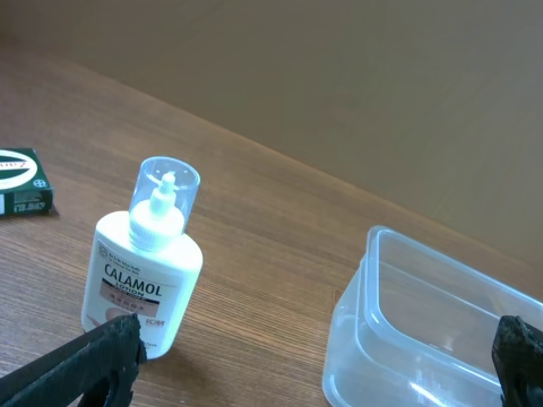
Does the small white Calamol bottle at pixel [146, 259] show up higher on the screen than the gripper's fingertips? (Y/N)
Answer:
Y.
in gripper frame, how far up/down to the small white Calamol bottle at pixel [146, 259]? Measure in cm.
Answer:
The gripper should go 3.9 centimeters down.
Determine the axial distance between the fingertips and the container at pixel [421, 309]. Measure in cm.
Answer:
Approximately 21.3 centimeters.
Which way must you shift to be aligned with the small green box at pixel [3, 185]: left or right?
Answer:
I'm going with left.
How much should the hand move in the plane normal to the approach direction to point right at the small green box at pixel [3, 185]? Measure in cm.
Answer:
It's 24.0 centimeters to the left and 3.7 centimeters down in the gripper's frame.
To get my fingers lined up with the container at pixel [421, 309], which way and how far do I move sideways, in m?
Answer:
0.101 meters to the right, more or less.
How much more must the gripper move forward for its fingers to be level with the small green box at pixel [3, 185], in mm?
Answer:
Roughly 183 millimeters.
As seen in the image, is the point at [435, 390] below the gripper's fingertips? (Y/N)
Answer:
Y.
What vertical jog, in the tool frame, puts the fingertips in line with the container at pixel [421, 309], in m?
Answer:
The gripper's vertical error to the container at pixel [421, 309], expressed in its own frame, is 0.184 meters down.
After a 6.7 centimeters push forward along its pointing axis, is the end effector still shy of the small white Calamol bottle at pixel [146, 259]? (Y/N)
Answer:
Y
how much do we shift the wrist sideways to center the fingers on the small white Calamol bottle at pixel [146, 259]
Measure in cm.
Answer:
About 9.1 centimeters to the left.
